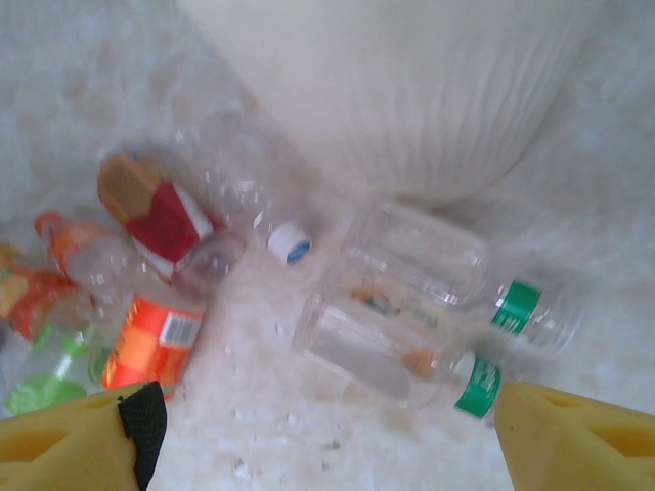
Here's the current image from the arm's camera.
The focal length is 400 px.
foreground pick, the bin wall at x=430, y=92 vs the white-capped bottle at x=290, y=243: bin wall
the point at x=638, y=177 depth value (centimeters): 30
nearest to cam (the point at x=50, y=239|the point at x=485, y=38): point at x=485, y=38
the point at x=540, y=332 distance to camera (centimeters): 27
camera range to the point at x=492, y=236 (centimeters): 32
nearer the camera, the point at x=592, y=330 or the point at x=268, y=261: point at x=592, y=330
